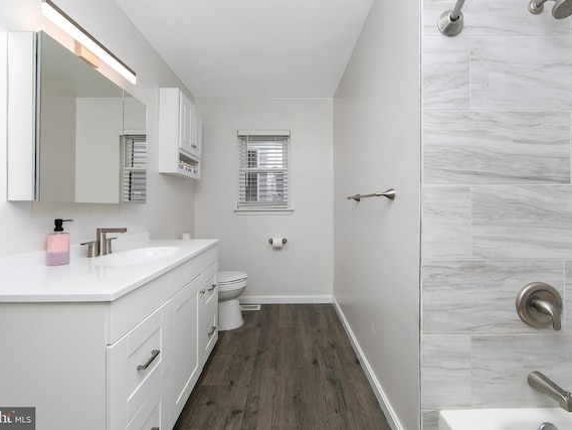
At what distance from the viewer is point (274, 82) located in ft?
8.42

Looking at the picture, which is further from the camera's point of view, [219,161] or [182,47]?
[219,161]

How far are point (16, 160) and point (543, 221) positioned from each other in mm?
2074

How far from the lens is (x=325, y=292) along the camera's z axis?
116 inches

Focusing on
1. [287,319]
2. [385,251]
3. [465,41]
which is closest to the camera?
[465,41]

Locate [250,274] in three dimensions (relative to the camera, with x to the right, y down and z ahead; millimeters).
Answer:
(-399, 675, 2926)

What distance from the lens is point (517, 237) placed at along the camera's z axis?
100 cm

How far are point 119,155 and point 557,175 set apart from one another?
6.95 ft

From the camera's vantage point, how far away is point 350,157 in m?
2.13

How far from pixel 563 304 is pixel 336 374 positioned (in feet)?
4.02

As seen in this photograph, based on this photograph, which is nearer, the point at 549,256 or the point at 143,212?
the point at 549,256

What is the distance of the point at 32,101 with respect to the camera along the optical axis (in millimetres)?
1035

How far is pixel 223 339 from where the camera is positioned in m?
2.12

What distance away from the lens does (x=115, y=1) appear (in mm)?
1587

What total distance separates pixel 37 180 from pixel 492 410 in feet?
6.60

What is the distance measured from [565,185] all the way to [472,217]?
383mm

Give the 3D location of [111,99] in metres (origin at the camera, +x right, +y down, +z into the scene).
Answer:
(-0.98, -0.65, 1.45)

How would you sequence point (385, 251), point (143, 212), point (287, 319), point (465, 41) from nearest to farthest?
point (465, 41), point (385, 251), point (143, 212), point (287, 319)

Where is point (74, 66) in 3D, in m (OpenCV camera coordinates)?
(-0.99, -0.69, 1.21)

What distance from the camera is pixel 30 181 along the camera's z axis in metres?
1.02

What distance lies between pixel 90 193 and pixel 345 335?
2.08 m

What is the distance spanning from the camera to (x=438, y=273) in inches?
39.3

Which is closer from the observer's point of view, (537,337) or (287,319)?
(537,337)
